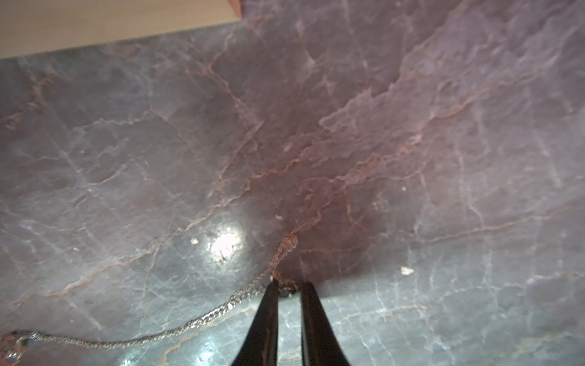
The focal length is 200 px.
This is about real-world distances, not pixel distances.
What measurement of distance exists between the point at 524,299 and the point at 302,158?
0.413 feet

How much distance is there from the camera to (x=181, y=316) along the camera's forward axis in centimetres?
10.3

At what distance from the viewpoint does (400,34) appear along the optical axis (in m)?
0.067

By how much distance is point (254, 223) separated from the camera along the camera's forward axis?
87mm

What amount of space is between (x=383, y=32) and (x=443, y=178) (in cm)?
5.5

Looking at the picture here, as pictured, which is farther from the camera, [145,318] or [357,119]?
[145,318]

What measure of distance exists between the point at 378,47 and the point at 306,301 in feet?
0.294

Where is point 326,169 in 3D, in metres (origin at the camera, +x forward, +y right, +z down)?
(0.080, 0.015, -0.003)

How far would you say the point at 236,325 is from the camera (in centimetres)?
10.4

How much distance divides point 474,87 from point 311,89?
0.187 ft

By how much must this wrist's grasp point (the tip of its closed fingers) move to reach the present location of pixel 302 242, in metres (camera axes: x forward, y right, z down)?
(-0.005, 0.005, -0.025)

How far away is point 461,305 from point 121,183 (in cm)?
16.2

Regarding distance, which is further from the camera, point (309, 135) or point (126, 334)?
point (126, 334)

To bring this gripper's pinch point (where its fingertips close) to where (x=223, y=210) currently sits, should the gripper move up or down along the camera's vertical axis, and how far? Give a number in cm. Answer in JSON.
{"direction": "up", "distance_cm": 3.8}

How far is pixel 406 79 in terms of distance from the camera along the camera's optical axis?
71mm

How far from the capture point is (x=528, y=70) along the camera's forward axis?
0.228ft

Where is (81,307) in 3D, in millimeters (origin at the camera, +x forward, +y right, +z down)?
(102, -103, 59)

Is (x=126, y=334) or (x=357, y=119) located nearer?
(x=357, y=119)

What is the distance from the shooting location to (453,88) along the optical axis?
71 mm

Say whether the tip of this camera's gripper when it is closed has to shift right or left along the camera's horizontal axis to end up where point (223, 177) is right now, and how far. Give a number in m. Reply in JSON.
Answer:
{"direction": "left", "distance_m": 0.026}

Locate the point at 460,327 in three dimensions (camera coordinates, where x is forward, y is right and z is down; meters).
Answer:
(0.104, 0.087, 0.070)

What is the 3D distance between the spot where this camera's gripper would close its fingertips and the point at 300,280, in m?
0.008

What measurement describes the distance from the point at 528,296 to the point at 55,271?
8.78 inches

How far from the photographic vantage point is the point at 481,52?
0.223ft

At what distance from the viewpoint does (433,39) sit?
6.7 cm
